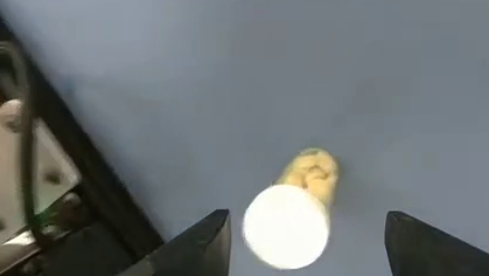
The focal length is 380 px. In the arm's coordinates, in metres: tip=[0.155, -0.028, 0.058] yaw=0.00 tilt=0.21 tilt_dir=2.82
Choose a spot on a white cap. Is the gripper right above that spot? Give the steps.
White cap: at (286, 216)
Spot straight below the gripper: (312, 219)
Error right in the picture ~ -0.008 m
Error up in the picture ~ 0.001 m
Picture right, in the arm's axes = (cos(yaw), sin(yaw)) = (cos(0.00), sin(0.00)) = (1.000, 0.000)
Picture up, in the arm's axes = (-sin(yaw), cos(yaw)) = (0.000, 1.000)
Move = error right * picture right + error up * picture up = -0.008 * (1.000, 0.000) + 0.001 * (0.000, 1.000) = (-0.008, 0.001) m
Goal = tip + move = (0.155, -0.028) + (-0.008, 0.001) = (0.147, -0.027) m
Distance to move = sqrt((-0.008)**2 + 0.001**2) = 0.008 m
Lined up (within 0.02 m)? 0.008 < 0.02, so yes
